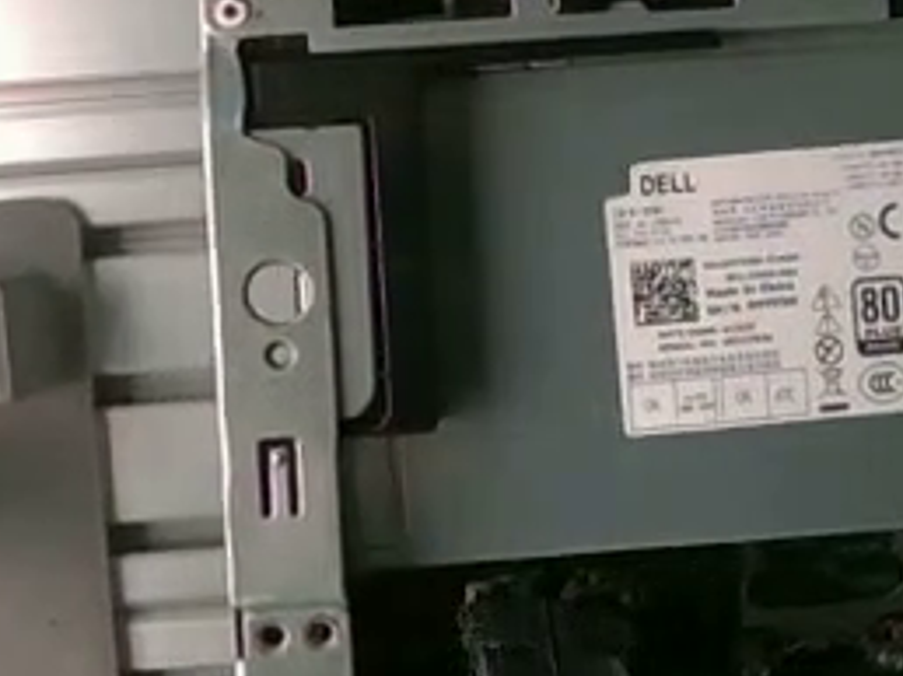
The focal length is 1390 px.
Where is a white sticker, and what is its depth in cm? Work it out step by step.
Pixel: (873, 278)
Edges: (844, 148), (867, 410)
Apparent span = √((867 - 844)² + (410 - 148)²) = 263 px
Physical span ≈ 4.1 cm
Distance from the camera = focal length · physical span / apparent span = 1390 · 4.1 / 263 = 21.7 cm
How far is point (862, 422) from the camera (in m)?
0.217
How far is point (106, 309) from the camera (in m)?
0.371
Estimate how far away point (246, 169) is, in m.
0.201
